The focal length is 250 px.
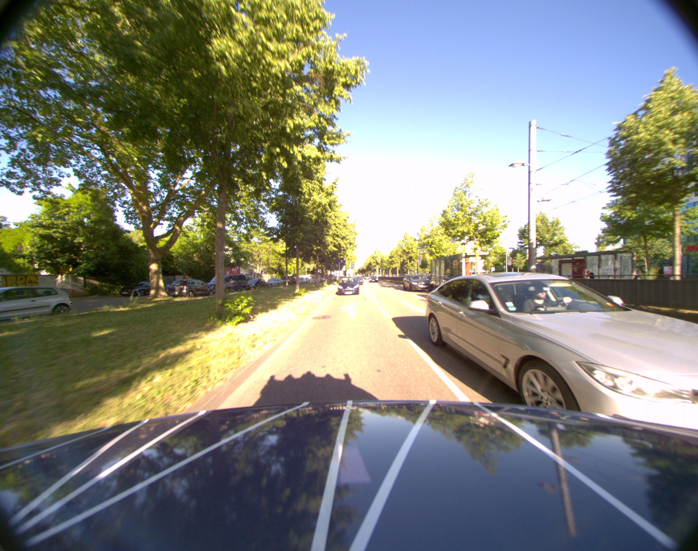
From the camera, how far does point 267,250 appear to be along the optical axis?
6909cm

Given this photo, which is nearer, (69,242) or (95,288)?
(69,242)

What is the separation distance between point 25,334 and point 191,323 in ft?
12.0

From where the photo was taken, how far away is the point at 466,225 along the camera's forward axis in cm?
1621

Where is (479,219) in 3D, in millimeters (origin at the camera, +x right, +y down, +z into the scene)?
(8545, -3857, 16257)

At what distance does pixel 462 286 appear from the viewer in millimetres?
4788

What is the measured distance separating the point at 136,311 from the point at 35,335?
149 inches

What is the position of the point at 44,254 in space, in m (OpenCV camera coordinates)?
(-24.00, -1.86, 19.25)

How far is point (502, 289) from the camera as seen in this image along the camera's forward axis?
452 centimetres

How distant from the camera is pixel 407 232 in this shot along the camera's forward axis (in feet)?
120

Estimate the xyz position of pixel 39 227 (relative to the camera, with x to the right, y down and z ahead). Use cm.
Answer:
(-2486, -404, 1962)

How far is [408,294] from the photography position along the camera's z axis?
739 inches

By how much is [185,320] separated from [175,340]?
2814 mm

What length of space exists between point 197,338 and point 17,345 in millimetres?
3702

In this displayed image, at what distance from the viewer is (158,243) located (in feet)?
51.6

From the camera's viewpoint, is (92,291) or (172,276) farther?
(172,276)

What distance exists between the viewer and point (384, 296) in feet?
58.9

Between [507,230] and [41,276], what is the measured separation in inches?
1373

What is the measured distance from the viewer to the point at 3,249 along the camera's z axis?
2283 cm

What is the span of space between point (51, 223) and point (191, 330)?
24.1 meters

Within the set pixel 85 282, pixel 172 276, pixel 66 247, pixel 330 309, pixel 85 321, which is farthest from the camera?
pixel 172 276

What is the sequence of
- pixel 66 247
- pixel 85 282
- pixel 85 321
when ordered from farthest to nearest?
1. pixel 85 282
2. pixel 66 247
3. pixel 85 321

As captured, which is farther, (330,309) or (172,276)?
(172,276)
